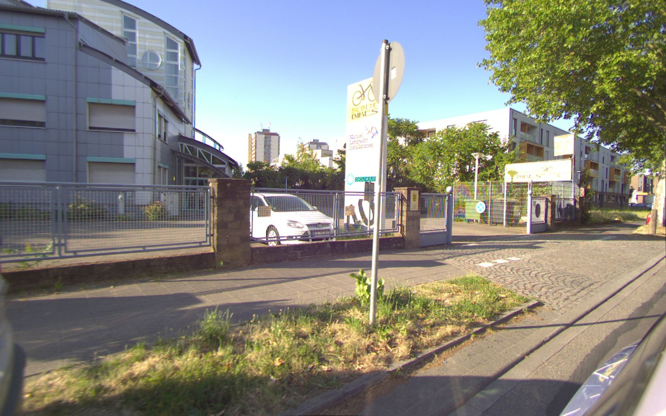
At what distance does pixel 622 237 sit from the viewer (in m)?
13.6

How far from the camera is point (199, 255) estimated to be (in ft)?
19.3

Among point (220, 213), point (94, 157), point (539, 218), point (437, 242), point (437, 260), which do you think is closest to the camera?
point (220, 213)

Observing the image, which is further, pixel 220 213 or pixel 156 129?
pixel 156 129

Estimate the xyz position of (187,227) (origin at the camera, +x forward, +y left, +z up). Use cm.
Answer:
(589, 240, -39)

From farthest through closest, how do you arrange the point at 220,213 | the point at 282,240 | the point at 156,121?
the point at 156,121, the point at 282,240, the point at 220,213

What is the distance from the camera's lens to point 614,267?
768cm

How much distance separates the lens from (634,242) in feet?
39.6

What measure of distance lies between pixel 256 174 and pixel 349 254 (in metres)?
69.2

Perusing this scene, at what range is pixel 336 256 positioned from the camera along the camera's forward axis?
7.60 metres

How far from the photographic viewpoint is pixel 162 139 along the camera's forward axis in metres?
22.6

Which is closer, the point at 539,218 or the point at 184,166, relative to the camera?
the point at 539,218

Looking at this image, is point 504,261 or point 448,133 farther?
point 448,133

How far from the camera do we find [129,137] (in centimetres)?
1941

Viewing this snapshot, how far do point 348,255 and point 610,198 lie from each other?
92992mm

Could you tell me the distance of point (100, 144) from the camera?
19.1 metres

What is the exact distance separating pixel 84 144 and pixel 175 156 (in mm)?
6647

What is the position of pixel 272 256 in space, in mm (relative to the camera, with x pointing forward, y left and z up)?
(6737, 1092, -983)

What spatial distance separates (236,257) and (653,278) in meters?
8.15

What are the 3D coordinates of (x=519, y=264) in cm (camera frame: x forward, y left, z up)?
(751, -416, -127)

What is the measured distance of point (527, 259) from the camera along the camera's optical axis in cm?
803

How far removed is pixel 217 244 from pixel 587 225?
19568 millimetres

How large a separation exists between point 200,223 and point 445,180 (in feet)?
74.1
